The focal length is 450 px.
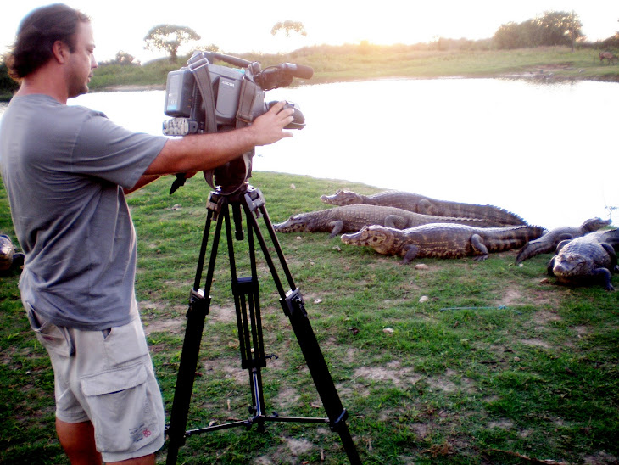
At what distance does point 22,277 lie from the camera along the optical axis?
1832mm

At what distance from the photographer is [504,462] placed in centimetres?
235

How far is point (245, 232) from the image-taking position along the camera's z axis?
6.21 metres

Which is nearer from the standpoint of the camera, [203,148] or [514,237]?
[203,148]

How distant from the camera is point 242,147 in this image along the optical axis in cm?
182

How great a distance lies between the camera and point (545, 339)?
3498 mm

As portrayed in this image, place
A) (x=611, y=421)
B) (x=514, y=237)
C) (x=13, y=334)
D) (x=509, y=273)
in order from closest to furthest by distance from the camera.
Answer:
(x=611, y=421) → (x=13, y=334) → (x=509, y=273) → (x=514, y=237)

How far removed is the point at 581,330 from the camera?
11.8 feet

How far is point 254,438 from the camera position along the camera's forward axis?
103 inches

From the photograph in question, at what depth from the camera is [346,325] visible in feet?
12.5

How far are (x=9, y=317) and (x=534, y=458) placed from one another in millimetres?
4465

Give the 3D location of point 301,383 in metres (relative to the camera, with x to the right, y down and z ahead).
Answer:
(-0.06, 1.05, 3.09)

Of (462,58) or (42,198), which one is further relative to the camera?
(462,58)

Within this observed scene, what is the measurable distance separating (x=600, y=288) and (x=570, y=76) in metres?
23.4

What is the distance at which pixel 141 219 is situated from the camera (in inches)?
280

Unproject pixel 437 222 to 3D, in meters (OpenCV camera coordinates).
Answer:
(1.76, -0.13, 6.13)

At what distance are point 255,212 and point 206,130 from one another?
49cm

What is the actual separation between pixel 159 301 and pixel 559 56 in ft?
103

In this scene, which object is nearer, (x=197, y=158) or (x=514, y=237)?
(x=197, y=158)

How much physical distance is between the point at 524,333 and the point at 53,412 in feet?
11.5

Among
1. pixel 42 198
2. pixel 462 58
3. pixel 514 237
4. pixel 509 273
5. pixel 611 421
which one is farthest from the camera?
pixel 462 58

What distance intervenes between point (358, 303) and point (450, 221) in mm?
2807

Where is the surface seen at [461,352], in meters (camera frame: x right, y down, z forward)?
(1.14, 0.90, 3.36)
